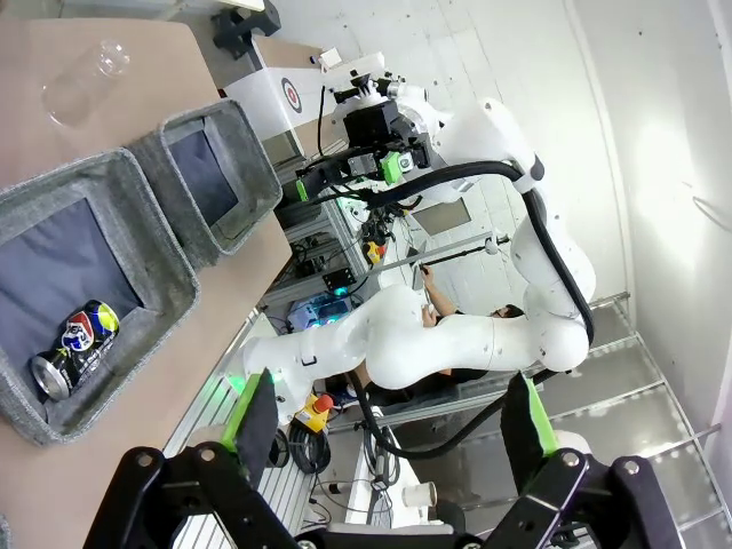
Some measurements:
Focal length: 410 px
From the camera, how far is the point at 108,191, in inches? The depth is 17.8 inches.
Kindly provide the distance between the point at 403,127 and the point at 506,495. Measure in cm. Around 270.3 centimetres, point to point.
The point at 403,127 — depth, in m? Approximately 0.479 metres.
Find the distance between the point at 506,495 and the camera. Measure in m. 2.443 metres, roughly.
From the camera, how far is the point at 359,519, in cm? I'd say 92.0 centimetres.
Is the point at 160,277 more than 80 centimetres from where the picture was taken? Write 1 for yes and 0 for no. 0
